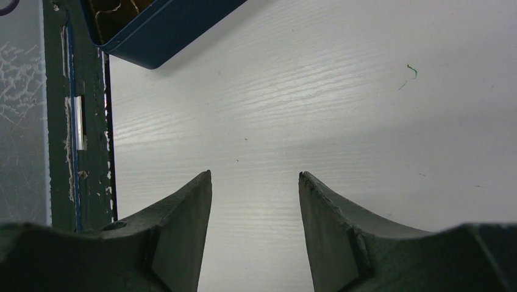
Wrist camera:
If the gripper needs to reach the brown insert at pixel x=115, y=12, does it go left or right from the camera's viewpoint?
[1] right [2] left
2
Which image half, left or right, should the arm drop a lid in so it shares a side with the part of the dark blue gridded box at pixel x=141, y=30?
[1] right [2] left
2
